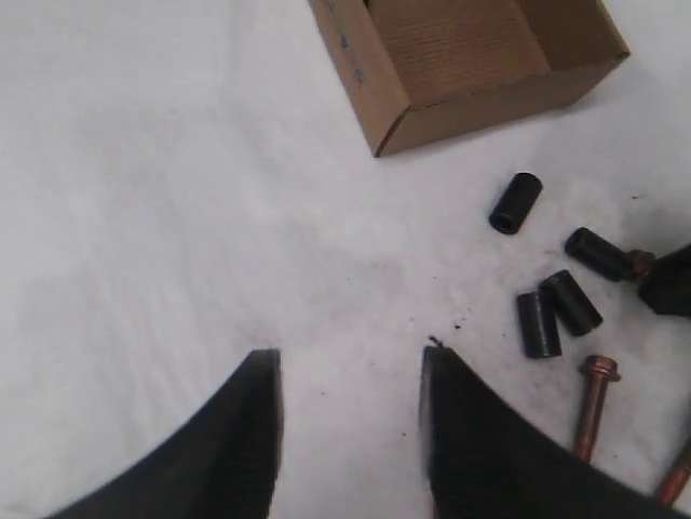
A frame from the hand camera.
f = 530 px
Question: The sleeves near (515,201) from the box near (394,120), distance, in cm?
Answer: The 3D distance between the sleeves near (515,201) and the box near (394,120) comes to 9 cm.

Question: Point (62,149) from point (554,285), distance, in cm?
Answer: The 3D distance between point (62,149) and point (554,285) comes to 26 cm.

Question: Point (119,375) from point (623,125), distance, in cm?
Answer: The 3D distance between point (119,375) and point (623,125) comes to 34 cm.

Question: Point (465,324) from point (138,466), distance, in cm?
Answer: The 3D distance between point (465,324) and point (138,466) comes to 23 cm.

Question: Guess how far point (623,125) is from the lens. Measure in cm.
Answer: The distance between the lens and point (623,125) is 36 cm.

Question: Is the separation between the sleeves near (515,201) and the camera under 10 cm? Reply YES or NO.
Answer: NO

